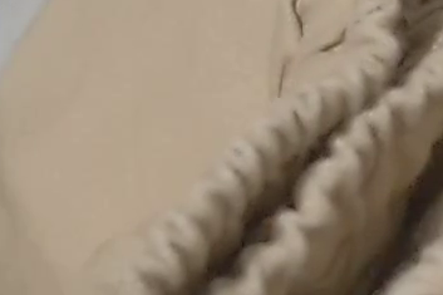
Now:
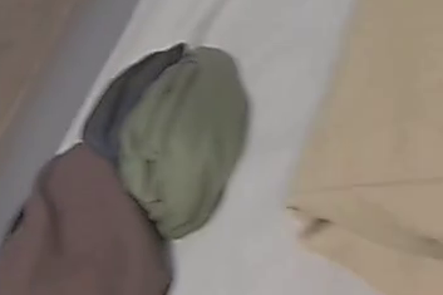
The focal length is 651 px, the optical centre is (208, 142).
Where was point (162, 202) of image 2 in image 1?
out of view
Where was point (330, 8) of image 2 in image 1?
out of view
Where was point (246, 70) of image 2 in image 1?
out of view
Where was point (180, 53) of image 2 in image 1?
out of view
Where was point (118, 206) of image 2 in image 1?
out of view
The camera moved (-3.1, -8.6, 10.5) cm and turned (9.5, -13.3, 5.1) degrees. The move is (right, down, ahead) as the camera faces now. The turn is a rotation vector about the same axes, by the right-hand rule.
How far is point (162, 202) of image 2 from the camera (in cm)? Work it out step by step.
Same point in image 1: out of view, so can't triangulate
Depth ≈ 40.5 cm
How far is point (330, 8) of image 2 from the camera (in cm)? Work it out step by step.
Same point in image 1: out of view, so can't triangulate
Depth ≈ 35.8 cm
